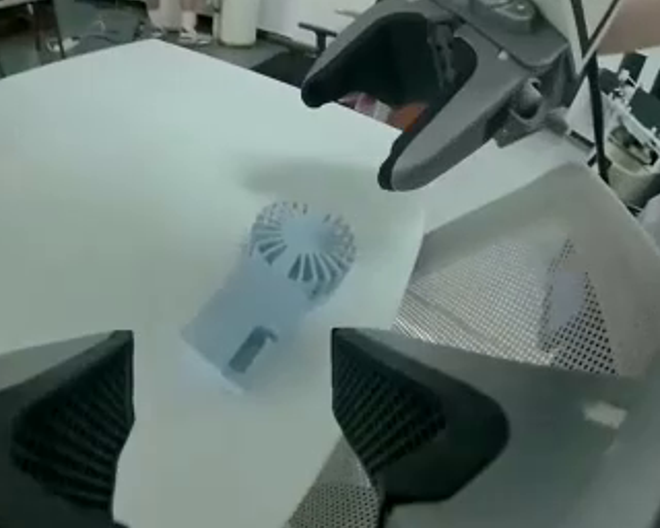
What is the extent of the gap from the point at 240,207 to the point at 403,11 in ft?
0.628

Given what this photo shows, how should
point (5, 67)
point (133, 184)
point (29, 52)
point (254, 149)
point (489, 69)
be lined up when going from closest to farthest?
point (489, 69) < point (133, 184) < point (254, 149) < point (5, 67) < point (29, 52)

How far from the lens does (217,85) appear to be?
0.368 meters

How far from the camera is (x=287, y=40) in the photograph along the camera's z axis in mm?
2053

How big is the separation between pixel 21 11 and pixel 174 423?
10.638 ft

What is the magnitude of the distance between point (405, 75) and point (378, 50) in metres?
0.035

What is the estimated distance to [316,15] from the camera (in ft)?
6.122

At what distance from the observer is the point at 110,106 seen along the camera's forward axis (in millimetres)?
272

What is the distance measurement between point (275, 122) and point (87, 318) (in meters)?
0.297

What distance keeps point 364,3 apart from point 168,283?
94.33 inches

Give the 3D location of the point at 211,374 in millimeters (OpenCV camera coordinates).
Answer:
(-62, 64, 167)

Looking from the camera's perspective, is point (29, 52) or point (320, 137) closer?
point (320, 137)

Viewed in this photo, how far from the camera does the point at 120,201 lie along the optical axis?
0.206 meters

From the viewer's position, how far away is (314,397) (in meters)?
0.182

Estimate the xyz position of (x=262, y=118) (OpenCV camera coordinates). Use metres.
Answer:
(-0.075, -0.176, 0.344)

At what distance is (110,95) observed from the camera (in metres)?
0.283

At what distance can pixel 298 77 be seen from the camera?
122.7 centimetres

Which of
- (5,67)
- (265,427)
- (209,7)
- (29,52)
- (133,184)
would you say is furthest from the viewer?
(209,7)

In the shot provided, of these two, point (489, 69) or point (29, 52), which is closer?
point (489, 69)

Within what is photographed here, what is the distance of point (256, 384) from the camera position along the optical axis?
17.4 cm

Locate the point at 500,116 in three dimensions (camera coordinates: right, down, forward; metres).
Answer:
(0.088, -0.066, 0.143)

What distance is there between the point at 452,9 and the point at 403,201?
18.7 cm

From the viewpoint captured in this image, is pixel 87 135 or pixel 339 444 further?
pixel 87 135
